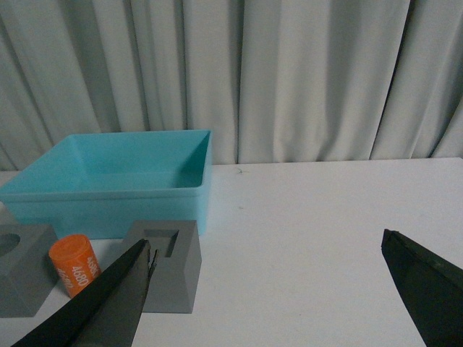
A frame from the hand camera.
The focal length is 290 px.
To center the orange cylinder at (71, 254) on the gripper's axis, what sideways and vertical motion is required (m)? 0.204 metres to the left, 0.187 metres down
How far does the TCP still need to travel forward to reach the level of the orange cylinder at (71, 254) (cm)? 17.7 centimetres
